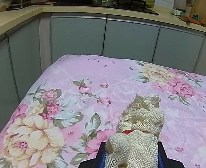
Input: Looking at this photo, is the spot at pixel [203, 101] or the spot at pixel [194, 164] farther from where the picture was taken?
Output: The spot at pixel [203, 101].
Input: the spot at pixel [94, 24] vs the pink floral cloth seen at [101, 93], which is further away
Output: The spot at pixel [94, 24].
Input: Q: distance between the spot at pixel [94, 24] and the pink floral cloth seen at [101, 93]?
Output: Approx. 81.8 centimetres.
Input: Depth of the spot at pixel [137, 50] from the viewer?
Output: Approx. 117.5 centimetres.
Input: Work out how far the spot at pixel [35, 110] is from the camera's viewpoint.
Output: Approx. 30.4 centimetres.
Input: Has the spot at pixel [70, 107] got more than 70 centimetres of space between it and the camera? Answer yes or no.
Output: No.
Input: Estimate the camera's range to the spot at pixel [171, 132].
Output: Approx. 28.5 centimetres.
Input: How far off is the spot at pixel [203, 101] from the spot at pixel [70, 107]?
Output: Approx. 32.1 centimetres.
